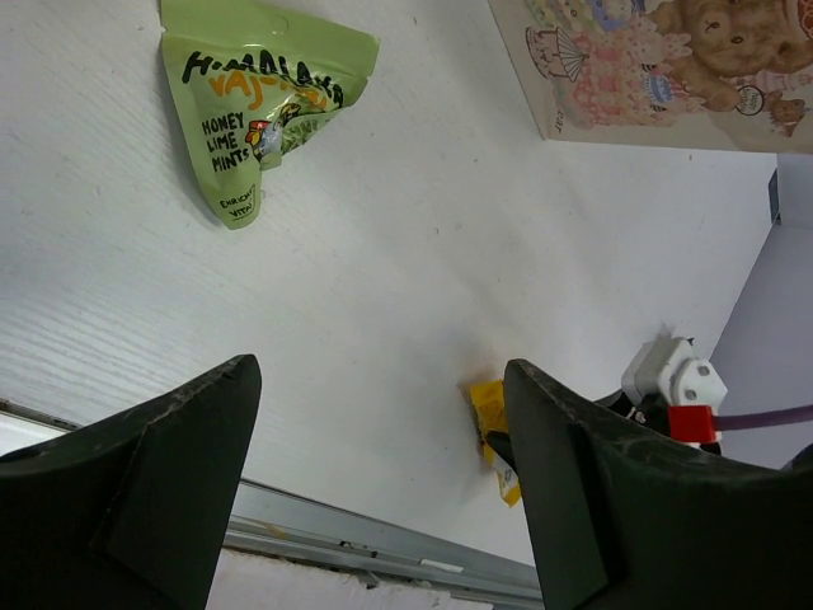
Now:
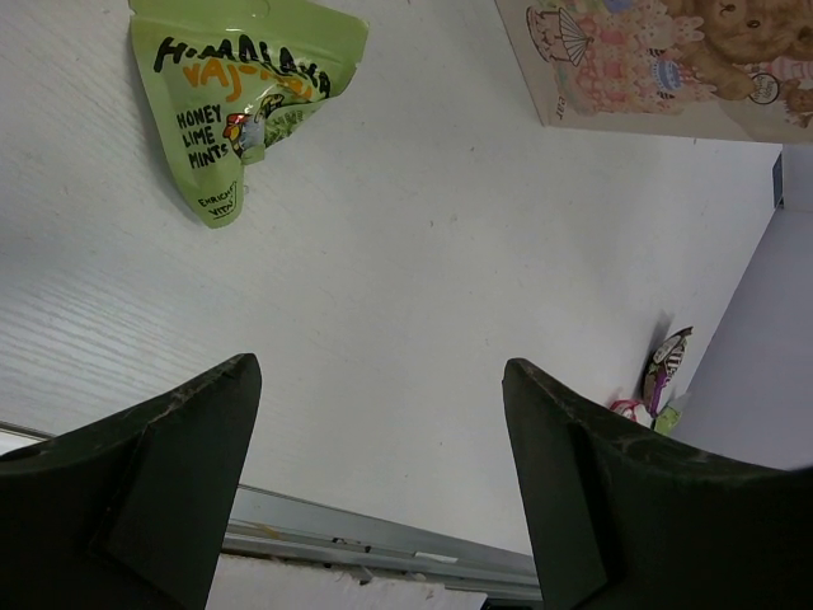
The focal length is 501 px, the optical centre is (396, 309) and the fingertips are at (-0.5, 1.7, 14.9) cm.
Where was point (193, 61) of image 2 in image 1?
[219, 73]
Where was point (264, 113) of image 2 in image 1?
[282, 121]
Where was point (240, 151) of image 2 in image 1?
[260, 156]
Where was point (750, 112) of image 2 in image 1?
[737, 123]
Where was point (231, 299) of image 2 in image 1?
[247, 298]
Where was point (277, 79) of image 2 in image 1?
[295, 89]
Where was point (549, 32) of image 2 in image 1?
[547, 50]
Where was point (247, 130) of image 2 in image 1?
[266, 136]
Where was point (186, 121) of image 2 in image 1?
[210, 127]
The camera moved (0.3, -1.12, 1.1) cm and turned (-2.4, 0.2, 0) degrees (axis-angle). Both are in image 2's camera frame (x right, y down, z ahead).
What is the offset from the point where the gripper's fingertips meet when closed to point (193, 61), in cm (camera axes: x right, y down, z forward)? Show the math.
Match in image 1: (219, 73)
Lens distortion: small
With the camera's turn undone = (219, 73) rotated by (2.4, -0.2, 0) degrees = (213, 47)
Shift in x = 213 − 193 = 20 px
Pixels from centre = 213 − 396 = -183 px
Depth = (focal length × move right − pixels from centre × move ahead) / shift = (501 × 0.3 − (-183) × 1.1) / 20 = (150.3 − (-201.3)) / 20 = 351.6 / 20 = 17.6 cm
Right of the camera = (x − centre x) × depth / focal length = (193 − 396) × 17.6 / 501 = -7.1 cm
Down from the camera = (y − centre y) × depth / focal length = (61 − 309) × 17.6 / 501 = -8.7 cm
From the fingertips = (right, down, depth) − fingertips = (-7.1, -8.7, 17.6) − (-0.5, 1.7, 14.9) = (-6.6, -10.4, 2.7) cm
Is that point where the fingertips would close? no
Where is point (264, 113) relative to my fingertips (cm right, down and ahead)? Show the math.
Match in image 1: (282, 121)
Lens distortion: small
With the camera's turn undone = (282, 121) rotated by (2.4, -0.2, 0) degrees = (278, 96)
Shift in y = 96 − 113 = -17 px
Pixels from centre = 96 − 309 = -213 px
Depth = (focal length × move down − pixels from centre × move ahead) / shift = (501 × (-1.12) − (-213) × 1.1) / (-17) = (-561.12 − (-234.3)) / (-17) = -326.82 / (-17) = 19.2 cm
Right of the camera = (x − centre x) × depth / focal length = (264 − 396) × 19.2 / 501 = -5.1 cm
Down from the camera = (y − centre y) × depth / focal length = (113 − 309) × 19.2 / 501 = -7.5 cm
From the fingertips = (right, down, depth) − fingertips = (-5.1, -7.5, 19.2) − (-0.5, 1.7, 14.9) = (-4.6, -9.2, 4.3) cm
Is that point where the fingertips would close? no
